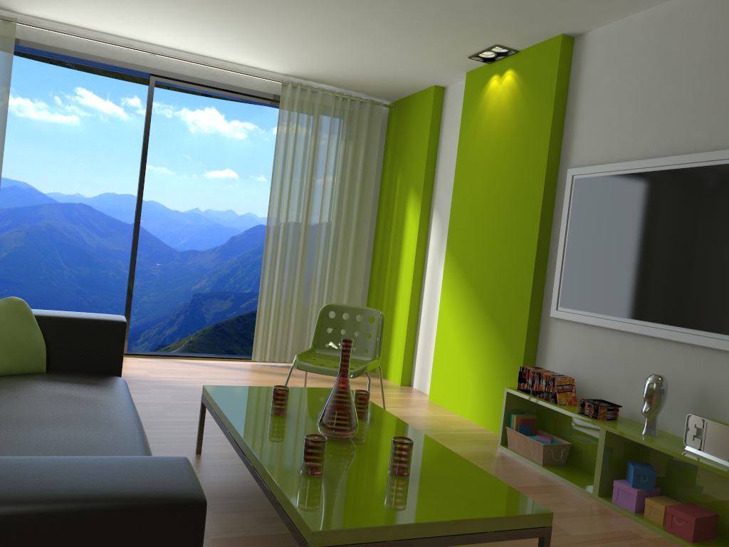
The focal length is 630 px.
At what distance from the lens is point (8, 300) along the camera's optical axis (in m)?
2.95

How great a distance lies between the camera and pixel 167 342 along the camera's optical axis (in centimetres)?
1156

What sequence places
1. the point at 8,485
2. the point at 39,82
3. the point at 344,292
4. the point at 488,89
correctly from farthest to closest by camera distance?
the point at 39,82 > the point at 344,292 > the point at 488,89 > the point at 8,485

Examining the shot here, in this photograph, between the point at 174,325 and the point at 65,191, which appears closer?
the point at 65,191

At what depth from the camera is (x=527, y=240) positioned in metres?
4.14

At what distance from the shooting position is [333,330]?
13.7ft

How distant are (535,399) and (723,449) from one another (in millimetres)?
1110

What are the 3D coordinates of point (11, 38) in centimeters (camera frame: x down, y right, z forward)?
(-179, -269, 482)

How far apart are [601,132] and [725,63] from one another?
79 centimetres

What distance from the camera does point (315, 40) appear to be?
4683 millimetres

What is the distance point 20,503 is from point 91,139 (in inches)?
433

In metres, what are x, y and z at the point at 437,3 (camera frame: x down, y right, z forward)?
(-1.61, 0.44, 3.78)

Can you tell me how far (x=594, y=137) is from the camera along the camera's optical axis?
3.81 meters

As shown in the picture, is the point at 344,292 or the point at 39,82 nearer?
the point at 344,292

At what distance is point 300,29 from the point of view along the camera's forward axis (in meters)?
4.48

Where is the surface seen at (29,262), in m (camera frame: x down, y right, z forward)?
(-0.18, -5.57, 10.50)

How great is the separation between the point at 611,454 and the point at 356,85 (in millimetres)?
3909

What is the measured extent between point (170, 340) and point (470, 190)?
826cm

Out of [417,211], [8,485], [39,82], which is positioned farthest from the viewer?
[39,82]

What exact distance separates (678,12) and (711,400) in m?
2.01

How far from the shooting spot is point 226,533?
235 cm

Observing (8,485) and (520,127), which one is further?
(520,127)

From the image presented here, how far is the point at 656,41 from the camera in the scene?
3.45m
